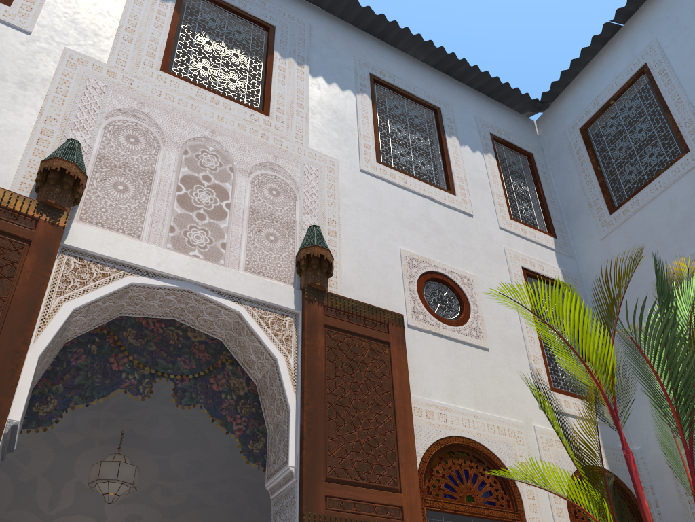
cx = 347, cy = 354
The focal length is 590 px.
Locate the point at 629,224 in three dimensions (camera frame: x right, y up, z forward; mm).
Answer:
(1969, 909, 4151)

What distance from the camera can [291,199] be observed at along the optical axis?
3.28 metres

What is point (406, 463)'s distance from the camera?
2.70m

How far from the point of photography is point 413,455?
2.74 meters

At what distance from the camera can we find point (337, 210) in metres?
3.42

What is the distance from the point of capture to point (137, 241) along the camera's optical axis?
104 inches

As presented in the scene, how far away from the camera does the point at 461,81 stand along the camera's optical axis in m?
5.13

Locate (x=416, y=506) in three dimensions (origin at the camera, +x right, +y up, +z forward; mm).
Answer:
(302, -664, 2607)

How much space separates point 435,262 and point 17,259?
227cm

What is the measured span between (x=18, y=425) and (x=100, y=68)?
1.99 m

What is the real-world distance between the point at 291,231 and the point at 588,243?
2.48 meters

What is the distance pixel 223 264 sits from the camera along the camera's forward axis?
9.28 ft

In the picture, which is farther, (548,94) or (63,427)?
(548,94)

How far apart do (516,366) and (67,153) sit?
2.60 m

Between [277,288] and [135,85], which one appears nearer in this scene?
[277,288]

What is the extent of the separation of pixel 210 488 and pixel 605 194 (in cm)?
375

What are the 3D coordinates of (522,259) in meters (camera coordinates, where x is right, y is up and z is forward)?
(1.22, 0.66, 4.13)

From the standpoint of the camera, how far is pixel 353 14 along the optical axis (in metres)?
4.55

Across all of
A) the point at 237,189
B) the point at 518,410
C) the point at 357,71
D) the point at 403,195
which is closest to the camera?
the point at 237,189

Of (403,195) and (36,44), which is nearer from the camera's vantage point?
(36,44)

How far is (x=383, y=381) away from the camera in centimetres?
288

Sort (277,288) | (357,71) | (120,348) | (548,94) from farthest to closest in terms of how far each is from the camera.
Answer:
(548,94)
(357,71)
(277,288)
(120,348)

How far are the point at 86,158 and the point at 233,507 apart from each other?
2891mm
